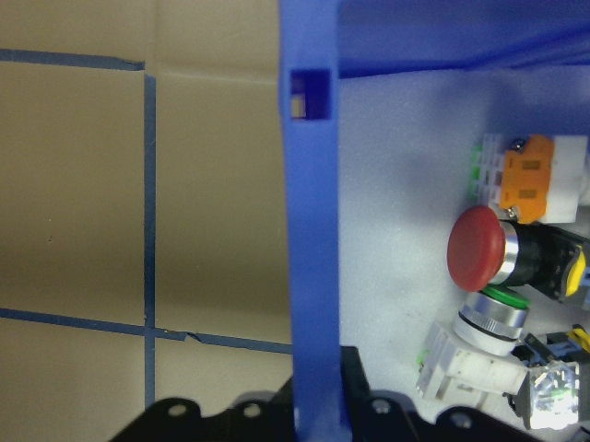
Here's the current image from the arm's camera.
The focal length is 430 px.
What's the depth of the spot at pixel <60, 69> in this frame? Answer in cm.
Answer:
About 35.8 centimetres from the camera.
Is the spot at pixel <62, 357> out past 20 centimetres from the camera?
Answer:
yes
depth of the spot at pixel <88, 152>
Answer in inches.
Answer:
Approximately 14.5 inches.
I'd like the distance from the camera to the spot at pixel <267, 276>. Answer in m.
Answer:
The camera is 0.378 metres from the spot at pixel <267, 276>.
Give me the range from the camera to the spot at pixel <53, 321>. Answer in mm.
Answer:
About 406 millimetres.
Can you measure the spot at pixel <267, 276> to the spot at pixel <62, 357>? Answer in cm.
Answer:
About 22.2 centimetres apart.
